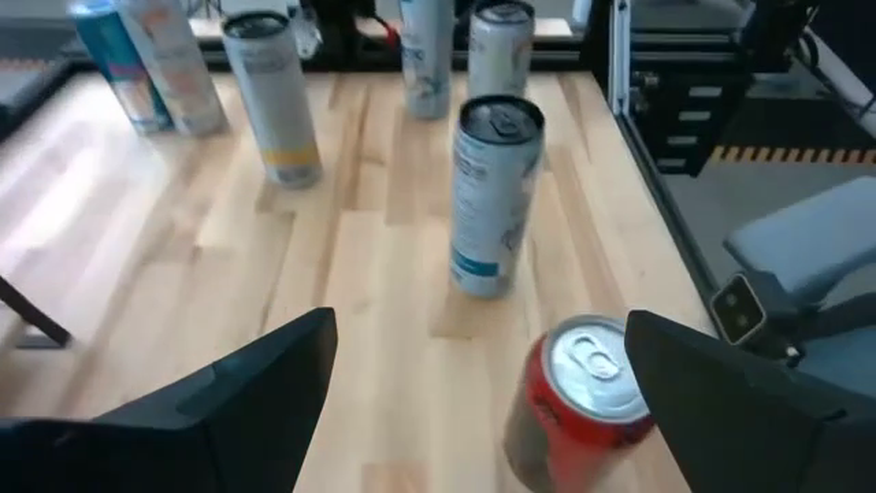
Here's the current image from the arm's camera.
**Question:** To push the canned beverage located at (500,129) away from the white can located at (166,33), should I put my hand on the right or left side of the canned beverage located at (500,129), as seen from the camera?
**Answer:** left

**Question:** Which way, left or right in the camera view, would the canned beverage located at (500,129) need to slide to close the horizontal gap with the white can located at (166,33)?
**Answer:** left

**Question:** Suppose a depth sensor read the canned beverage located at (500,129) as exactly as far away as the silver can located at (490,56), and the reading for the silver can located at (490,56) was accurate. Was the reading for the canned beverage located at (500,129) too high or too low?
**Answer:** too high

